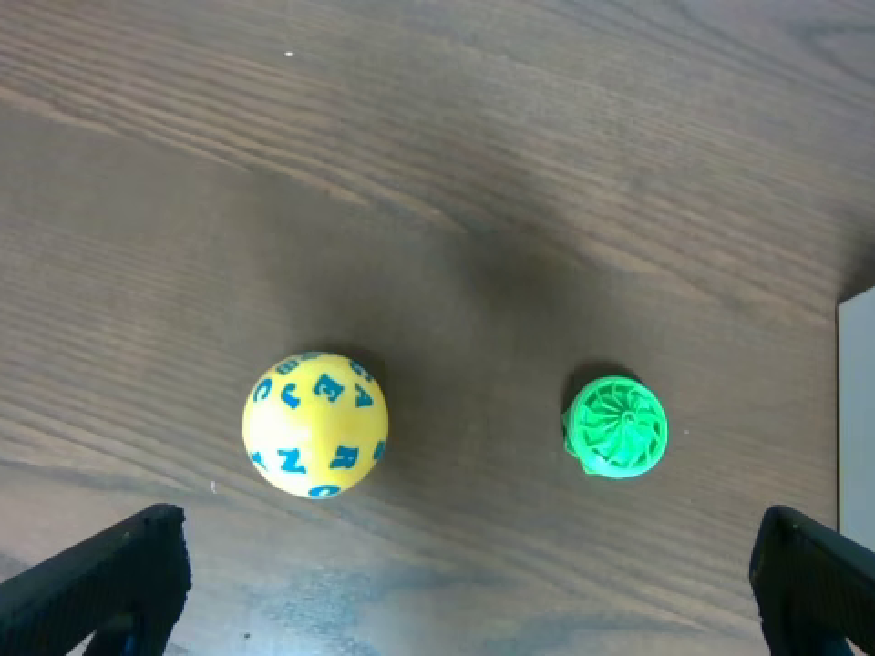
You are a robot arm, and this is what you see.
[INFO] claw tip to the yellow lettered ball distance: 16.4 centimeters
